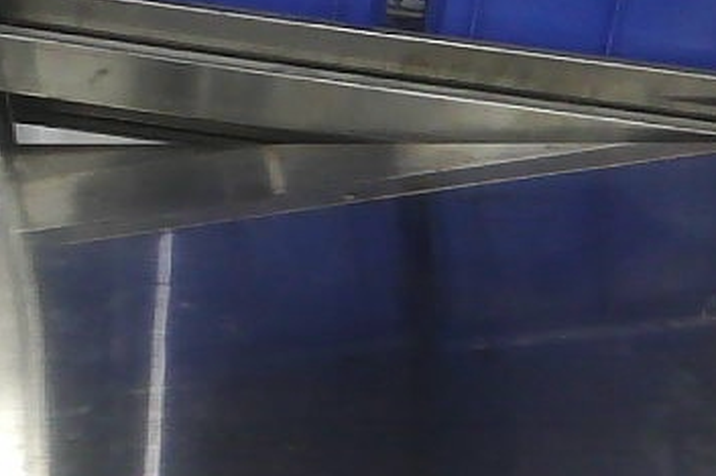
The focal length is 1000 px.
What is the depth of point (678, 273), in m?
0.78
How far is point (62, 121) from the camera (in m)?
0.77
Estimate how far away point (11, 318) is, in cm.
76.3
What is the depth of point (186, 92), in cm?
68.1
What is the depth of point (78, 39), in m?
0.71
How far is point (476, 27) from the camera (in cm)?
73.3
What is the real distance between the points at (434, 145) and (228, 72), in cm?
15.3
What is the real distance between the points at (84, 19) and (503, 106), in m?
0.30
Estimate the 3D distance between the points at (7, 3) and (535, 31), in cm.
38.1
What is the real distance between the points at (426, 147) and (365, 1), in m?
0.15
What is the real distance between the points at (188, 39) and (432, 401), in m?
0.43
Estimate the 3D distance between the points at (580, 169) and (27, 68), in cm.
39.6
